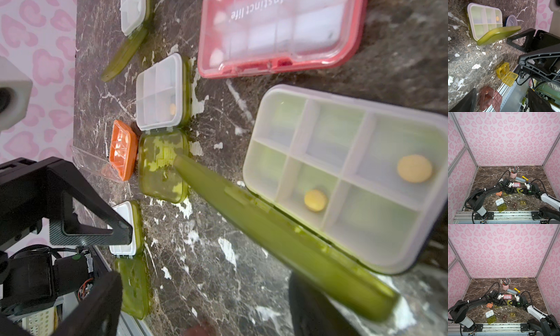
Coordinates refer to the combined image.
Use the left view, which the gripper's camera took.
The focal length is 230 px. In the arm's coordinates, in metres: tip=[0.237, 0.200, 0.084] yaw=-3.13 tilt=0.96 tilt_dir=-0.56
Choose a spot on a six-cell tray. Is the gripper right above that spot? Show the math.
Six-cell tray: pixel (356, 173)
Spot straight below the gripper: (300, 238)
Error right in the picture ≈ 0.034 m
Error up in the picture ≈ 0.042 m
Picture right, in the arm's axes = (cos(yaw), sin(yaw)) = (cos(-3.13), sin(-3.13)) = (-1.000, -0.012)
Picture up, in the arm's axes = (-sin(yaw), cos(yaw)) = (0.012, -1.000)
Move = error right · picture right + error up · picture up = 0.034 · (-1.000, -0.012) + 0.042 · (0.012, -1.000) = (-0.033, -0.042) m
Goal = tip + move = (0.237, 0.200) + (-0.033, -0.042) = (0.204, 0.158) m
Distance to move = √((-0.033)² + (-0.042)²) = 0.053 m
Lined up (within 0.02 m)? 0.053 ≥ 0.02, so no
